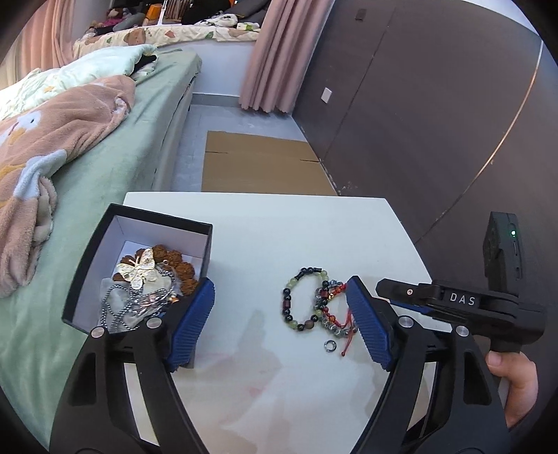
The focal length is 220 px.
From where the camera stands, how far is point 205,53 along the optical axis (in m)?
1.110

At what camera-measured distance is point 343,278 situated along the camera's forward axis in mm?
252

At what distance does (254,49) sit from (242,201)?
1.423 metres

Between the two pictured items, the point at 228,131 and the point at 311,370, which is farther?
the point at 228,131

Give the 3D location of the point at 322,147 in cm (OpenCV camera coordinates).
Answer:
(26.5, -47.4, 126.5)

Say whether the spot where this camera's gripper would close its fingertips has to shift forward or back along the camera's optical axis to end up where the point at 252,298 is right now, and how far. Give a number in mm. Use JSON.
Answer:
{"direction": "forward", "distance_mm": 77}

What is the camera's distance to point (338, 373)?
0.572 feet

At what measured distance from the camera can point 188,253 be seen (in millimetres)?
200

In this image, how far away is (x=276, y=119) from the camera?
5.075ft

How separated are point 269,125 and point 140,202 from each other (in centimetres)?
141.4

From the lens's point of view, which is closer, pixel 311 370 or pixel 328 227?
pixel 311 370

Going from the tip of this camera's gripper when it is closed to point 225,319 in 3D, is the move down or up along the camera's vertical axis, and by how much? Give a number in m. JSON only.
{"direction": "down", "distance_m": 0.056}

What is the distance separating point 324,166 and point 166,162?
0.930 metres

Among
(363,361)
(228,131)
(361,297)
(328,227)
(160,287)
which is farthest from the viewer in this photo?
(228,131)

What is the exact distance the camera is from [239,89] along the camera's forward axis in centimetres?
143.7

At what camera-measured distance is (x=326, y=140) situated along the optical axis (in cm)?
122.2

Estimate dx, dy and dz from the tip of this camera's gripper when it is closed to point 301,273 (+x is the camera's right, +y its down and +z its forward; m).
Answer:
(0.025, 0.021, 0.106)

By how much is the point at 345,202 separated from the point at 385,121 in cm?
68.2

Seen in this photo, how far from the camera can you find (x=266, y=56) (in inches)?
44.34

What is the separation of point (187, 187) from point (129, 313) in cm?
82.9

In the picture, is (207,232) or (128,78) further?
(128,78)

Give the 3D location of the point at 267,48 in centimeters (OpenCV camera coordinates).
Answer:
(-8.1, -117.0, 107.7)

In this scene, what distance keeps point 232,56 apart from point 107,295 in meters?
1.672

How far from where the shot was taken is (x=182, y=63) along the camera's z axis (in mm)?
744

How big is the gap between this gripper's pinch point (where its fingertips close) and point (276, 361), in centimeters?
10.2

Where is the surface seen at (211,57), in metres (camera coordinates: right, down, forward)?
(-0.492, -1.207, 1.149)

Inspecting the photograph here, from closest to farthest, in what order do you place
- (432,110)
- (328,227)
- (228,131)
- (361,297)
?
(361,297) < (328,227) < (432,110) < (228,131)
